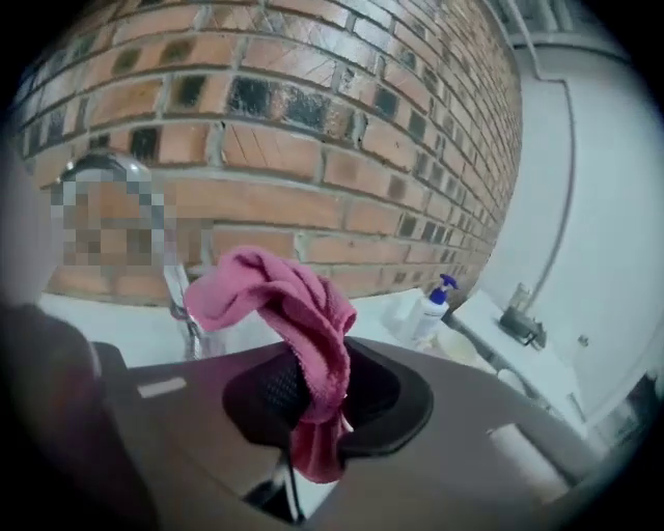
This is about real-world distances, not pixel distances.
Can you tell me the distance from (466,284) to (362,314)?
78.1 centimetres

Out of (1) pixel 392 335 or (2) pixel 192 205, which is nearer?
(2) pixel 192 205

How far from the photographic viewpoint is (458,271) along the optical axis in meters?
0.546

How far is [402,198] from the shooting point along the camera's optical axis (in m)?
0.252

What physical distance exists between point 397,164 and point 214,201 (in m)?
0.263

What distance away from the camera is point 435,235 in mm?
350

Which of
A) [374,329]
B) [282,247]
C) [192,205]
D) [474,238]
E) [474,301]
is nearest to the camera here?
[192,205]

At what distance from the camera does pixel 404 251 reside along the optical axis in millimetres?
322

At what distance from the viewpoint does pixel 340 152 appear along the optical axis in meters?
0.178

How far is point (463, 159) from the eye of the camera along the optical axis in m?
0.272

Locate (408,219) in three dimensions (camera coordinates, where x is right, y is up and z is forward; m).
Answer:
(0.147, 0.083, 0.282)

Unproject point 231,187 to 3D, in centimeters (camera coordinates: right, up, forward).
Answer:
(-11.2, 8.3, 14.7)

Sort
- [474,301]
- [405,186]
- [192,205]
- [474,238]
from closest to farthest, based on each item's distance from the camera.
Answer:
[192,205]
[405,186]
[474,238]
[474,301]

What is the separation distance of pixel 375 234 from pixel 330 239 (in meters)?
0.085

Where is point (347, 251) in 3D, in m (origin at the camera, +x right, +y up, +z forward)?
(0.024, 0.017, 0.258)

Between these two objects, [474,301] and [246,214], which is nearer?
[246,214]

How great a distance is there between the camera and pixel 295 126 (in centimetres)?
14.2

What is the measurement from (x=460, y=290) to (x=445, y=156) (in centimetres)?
73.9

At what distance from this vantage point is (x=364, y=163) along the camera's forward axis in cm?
19.7

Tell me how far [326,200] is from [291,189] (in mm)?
49

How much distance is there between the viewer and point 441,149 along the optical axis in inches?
9.30

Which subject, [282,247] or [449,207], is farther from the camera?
[449,207]

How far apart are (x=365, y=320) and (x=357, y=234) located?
7.17 inches
